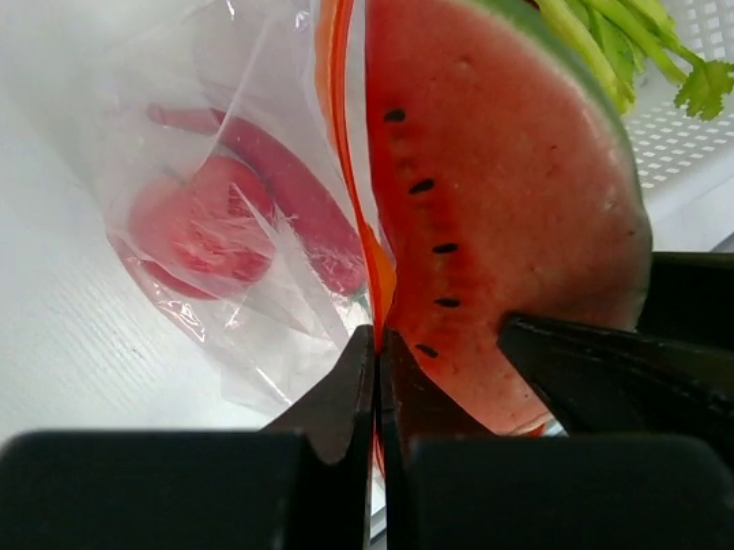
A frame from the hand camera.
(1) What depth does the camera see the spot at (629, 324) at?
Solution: 13.0 cm
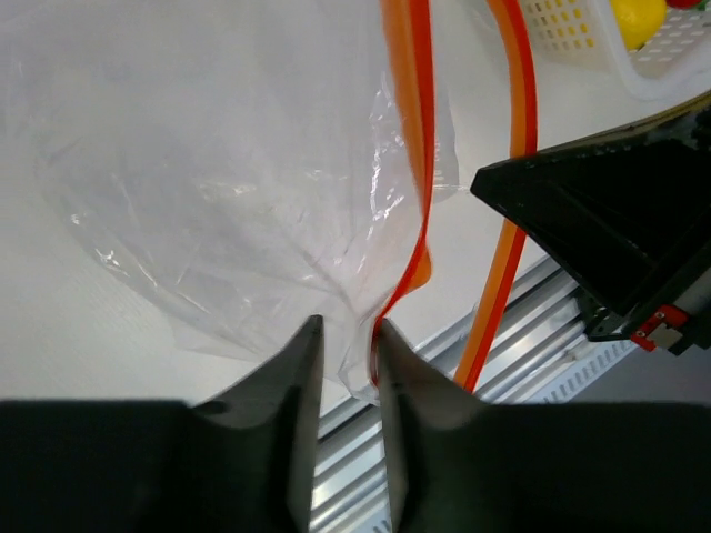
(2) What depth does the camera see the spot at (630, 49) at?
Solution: 30.2 cm
